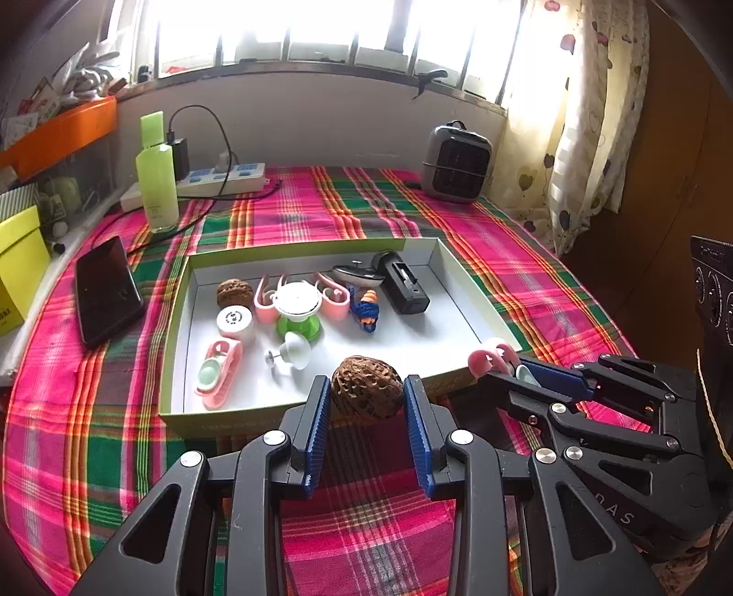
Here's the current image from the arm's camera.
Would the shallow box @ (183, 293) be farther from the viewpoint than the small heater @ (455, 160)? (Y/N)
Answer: N
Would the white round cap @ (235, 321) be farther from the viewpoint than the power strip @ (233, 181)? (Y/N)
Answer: N
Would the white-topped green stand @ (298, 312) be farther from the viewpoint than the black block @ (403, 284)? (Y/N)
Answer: N
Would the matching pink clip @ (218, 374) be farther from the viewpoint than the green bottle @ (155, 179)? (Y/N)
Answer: N
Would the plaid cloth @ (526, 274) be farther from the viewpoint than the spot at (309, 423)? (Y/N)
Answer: Y
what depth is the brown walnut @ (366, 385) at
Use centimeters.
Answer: 10.7 centimeters
